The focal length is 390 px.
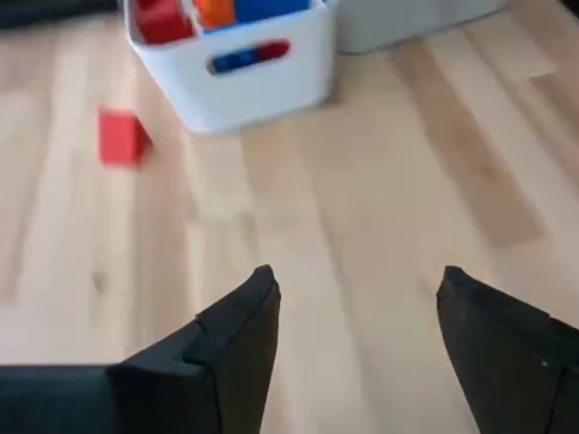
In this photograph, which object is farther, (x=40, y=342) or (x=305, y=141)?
(x=305, y=141)

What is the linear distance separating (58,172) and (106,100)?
0.266ft

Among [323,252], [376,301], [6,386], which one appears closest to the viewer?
[6,386]

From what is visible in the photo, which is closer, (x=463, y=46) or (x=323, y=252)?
(x=323, y=252)

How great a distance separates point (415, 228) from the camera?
9.49 inches

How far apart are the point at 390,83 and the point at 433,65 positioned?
44mm

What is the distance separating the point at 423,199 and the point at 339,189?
0.057 meters

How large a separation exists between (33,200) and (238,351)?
0.289 m

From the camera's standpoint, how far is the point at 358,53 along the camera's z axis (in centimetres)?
34.3

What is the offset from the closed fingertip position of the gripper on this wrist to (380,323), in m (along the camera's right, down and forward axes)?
(0.032, 0.039, 0.104)

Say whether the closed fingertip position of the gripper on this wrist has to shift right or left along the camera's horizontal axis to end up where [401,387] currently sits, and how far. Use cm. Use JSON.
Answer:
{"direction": "right", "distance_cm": 3.8}

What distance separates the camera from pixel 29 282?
0.258 meters

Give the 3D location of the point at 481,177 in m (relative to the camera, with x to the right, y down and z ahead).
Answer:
(0.131, -0.027, 0.255)

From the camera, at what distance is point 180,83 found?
0.869ft

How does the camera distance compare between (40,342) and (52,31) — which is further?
(52,31)

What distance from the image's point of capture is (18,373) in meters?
0.038

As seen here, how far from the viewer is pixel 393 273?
227mm

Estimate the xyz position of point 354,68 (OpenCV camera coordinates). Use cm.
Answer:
(5.6, -12.9, 33.4)

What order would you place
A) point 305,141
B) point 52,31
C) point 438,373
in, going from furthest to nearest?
point 52,31 > point 305,141 > point 438,373

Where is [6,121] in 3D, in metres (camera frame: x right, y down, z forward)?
(-0.241, -0.082, 0.352)

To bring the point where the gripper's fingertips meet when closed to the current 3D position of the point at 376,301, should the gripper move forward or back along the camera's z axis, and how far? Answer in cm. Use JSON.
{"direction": "forward", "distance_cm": 11.1}

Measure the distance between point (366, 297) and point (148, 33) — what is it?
0.241 metres

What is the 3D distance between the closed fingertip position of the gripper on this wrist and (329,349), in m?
0.113

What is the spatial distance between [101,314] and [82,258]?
0.147ft

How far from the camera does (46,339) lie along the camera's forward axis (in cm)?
23.5

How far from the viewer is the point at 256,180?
27.9 centimetres

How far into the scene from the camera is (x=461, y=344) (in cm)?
8.7
